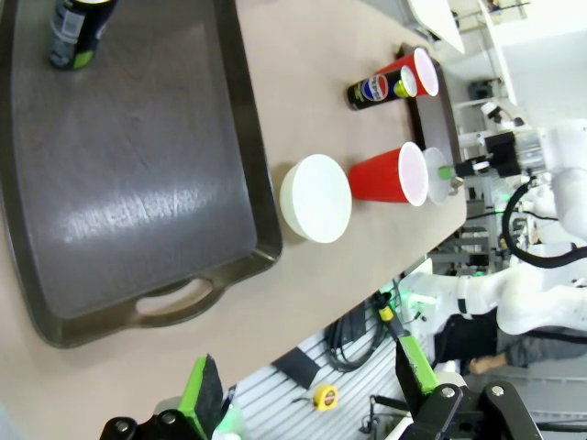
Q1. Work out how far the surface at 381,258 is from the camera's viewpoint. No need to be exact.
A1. 24 inches

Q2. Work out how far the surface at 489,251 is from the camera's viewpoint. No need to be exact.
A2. 87 inches

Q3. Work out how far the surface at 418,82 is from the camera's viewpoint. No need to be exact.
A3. 21 inches

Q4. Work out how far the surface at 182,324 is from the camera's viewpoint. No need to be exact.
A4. 13 inches

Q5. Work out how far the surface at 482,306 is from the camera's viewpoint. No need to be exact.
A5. 32 inches

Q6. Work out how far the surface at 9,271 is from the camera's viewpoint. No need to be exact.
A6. 8 inches

